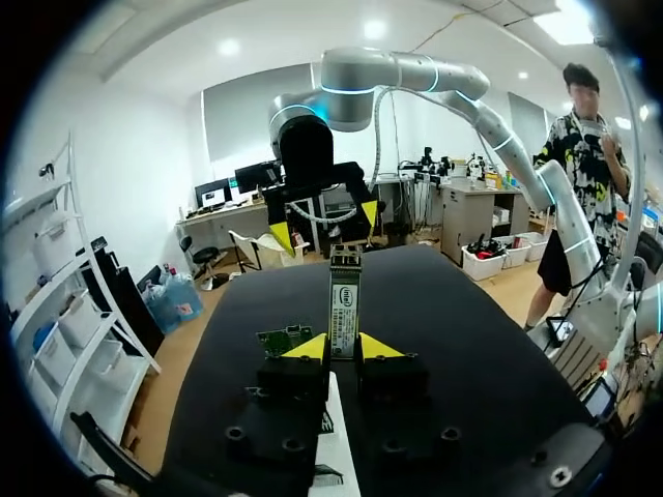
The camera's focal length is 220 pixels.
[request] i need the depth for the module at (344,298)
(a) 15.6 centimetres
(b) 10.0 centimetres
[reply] b
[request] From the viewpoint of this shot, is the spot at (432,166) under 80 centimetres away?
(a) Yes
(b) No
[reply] b
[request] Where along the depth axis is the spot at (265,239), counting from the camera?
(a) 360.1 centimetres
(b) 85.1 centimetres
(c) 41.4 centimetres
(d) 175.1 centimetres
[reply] d
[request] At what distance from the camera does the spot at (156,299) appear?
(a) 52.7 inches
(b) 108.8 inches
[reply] a
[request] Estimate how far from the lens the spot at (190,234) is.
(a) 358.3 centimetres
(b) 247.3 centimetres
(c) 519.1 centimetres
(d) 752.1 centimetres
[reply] b
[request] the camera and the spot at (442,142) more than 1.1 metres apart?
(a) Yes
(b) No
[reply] a
